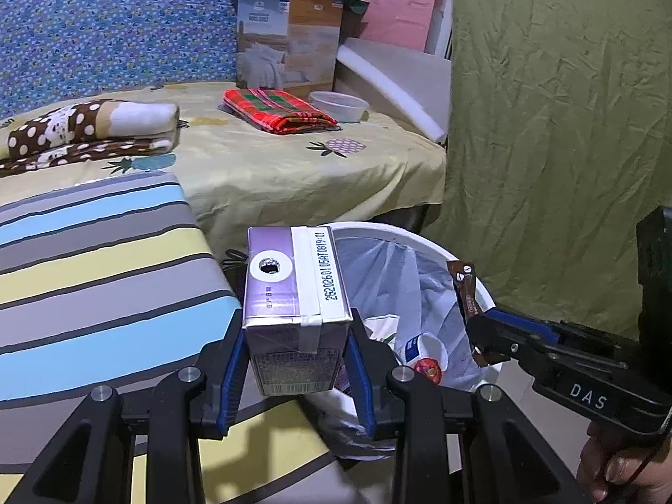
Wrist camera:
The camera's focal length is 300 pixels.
- The purple drink carton width? Measure in mm. A rough figure will do.
= 35
